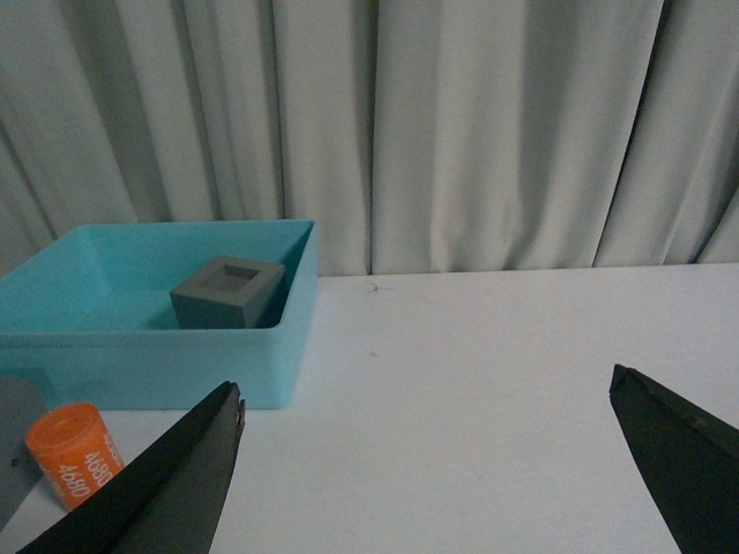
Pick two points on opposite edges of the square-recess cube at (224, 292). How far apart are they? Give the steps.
Physical span ≈ 11.0 cm
Endpoints: (171, 292), (277, 292)
Apparent span = 277 - 171 = 106 px
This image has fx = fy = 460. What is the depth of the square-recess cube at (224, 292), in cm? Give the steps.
Distance = focal length · physical span / apparent span = 460 · 11.0 / 106 = 47.7 cm
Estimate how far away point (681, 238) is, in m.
0.660
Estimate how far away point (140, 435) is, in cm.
43.1
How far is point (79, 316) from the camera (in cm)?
58.3
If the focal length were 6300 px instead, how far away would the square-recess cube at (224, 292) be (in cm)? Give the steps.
Distance = focal length · physical span / apparent span = 6300 · 11.0 / 106 = 653.8 cm
